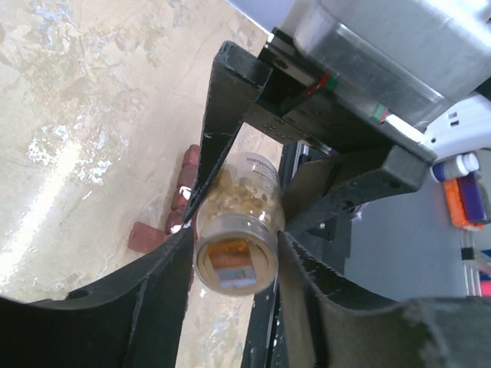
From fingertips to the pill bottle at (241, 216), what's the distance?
1.1 centimetres
